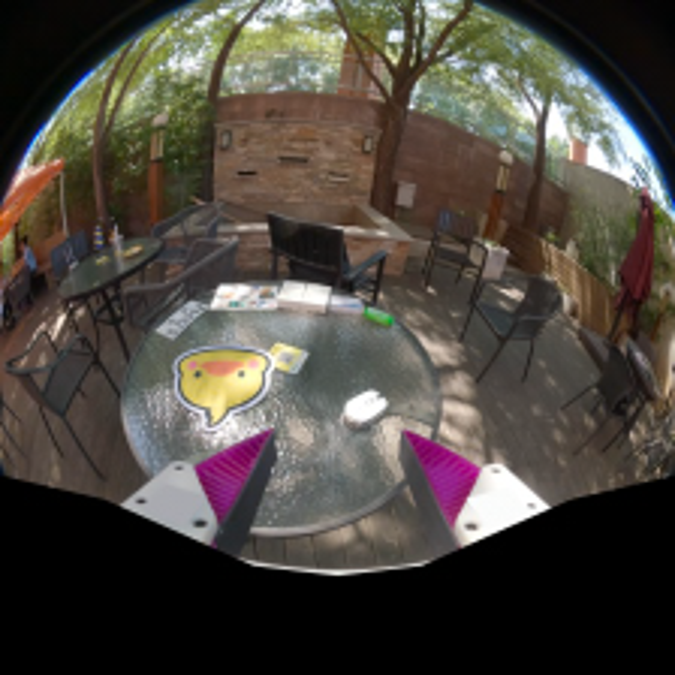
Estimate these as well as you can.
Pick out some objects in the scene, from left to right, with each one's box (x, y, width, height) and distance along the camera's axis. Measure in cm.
- round glass table: [121, 310, 319, 226], 40.1 cm
- black metal chair: [124, 238, 114, 93], 93.5 cm
- lamp post: [148, 111, 21, 115], 223.0 cm
- yellow cartoon mouse pad: [175, 347, 99, 84], 51.6 cm
- black metal chair: [268, 214, 121, 90], 126.1 cm
- white book: [277, 280, 54, 33], 78.3 cm
- white book: [328, 295, 37, 18], 81.0 cm
- green bottle: [365, 307, 30, 18], 78.2 cm
- black metal chair: [422, 208, 66, 90], 394.6 cm
- black metal chair: [458, 277, 106, 106], 144.2 cm
- lamp post: [482, 148, 30, 93], 272.1 cm

